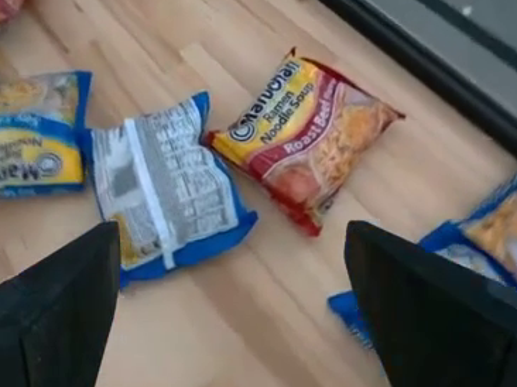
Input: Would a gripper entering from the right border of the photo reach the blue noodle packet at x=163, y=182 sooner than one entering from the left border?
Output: no
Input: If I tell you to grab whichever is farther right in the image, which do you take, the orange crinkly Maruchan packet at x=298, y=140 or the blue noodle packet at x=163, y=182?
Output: the orange crinkly Maruchan packet
